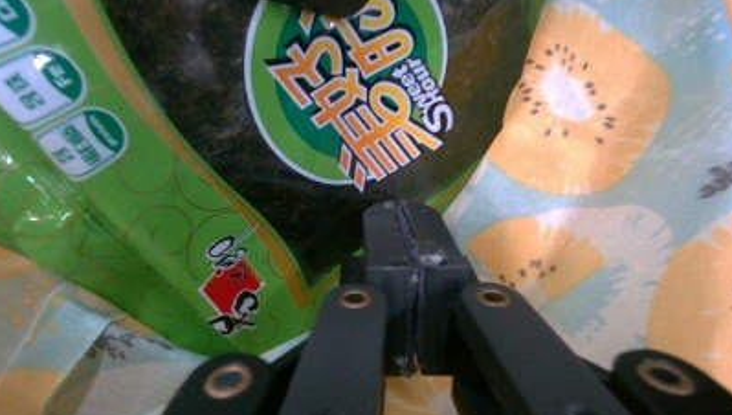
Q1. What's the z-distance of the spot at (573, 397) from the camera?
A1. ~5 centimetres

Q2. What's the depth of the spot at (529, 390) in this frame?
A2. ~5 centimetres

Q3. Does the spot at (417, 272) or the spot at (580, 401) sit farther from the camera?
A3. the spot at (417, 272)

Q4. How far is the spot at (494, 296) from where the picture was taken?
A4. ~7 centimetres

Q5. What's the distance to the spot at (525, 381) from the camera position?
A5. ~5 centimetres

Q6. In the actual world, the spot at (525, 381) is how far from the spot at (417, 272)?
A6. ~3 centimetres

